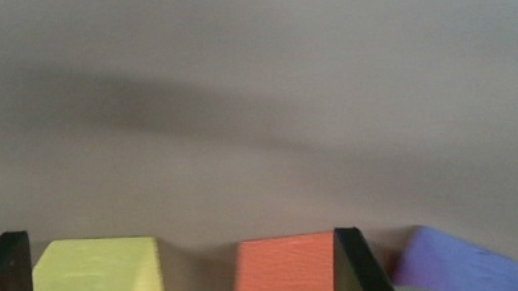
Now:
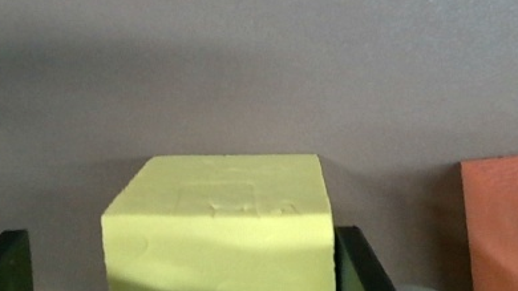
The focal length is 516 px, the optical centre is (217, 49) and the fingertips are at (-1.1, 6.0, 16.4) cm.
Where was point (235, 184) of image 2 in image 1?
[90, 275]
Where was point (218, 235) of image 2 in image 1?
out of view
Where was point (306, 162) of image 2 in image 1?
[139, 250]
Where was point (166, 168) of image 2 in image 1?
[55, 257]
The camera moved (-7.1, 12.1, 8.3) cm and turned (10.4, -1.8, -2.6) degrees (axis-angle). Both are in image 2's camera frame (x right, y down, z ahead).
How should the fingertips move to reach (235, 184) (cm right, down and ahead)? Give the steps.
Match in image 1: (90, 275)
Lens distortion: small
With the camera's turn undone = (90, 275) rotated by (-10.4, 1.8, 2.6) degrees = (82, 389)
Shift in y = 389 − 184 = 205 px
Pixels from centre = 389 − 49 = 340 px
Depth = (focal length × move down − pixels from centre × move ahead) / shift = (516 × 12.1 − 340 × 8.3) / 205 = (6243.6 − 2822) / 205 = 3421.6 / 205 = 16.7 cm
Right of the camera = (x − centre x) × depth / focal length = (235 − 217) × 16.7 / 516 = 0.6 cm
Down from the camera = (y − centre y) × depth / focal length = (184 − 49) × 16.7 / 516 = 4.4 cm
Offset = (right, down, depth) − fingertips = (0.6, 4.4, 16.7) − (-1.1, 6.0, 16.4) = (1.7, -1.6, 0.3) cm
If I closed now, would that point be between the fingertips? maybe
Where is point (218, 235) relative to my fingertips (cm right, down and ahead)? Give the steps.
Match in image 1: out of view, so can't triangulate
Depth by eye ≈ 13.7 cm
Right of the camera = (x − centre x) × depth / focal length = (218 − 217) × 13.7 / 516 = 0.0 cm
Down from the camera = (y − centre y) × depth / focal length = (235 − 49) × 13.7 / 516 = 4.9 cm
Offset = (right, down, depth) − fingertips = (0.0, 4.9, 13.7) − (-1.1, 6.0, 16.4) = (1.1, -1.1, -2.7) cm
If I closed now, would that point be between the fingertips? maybe
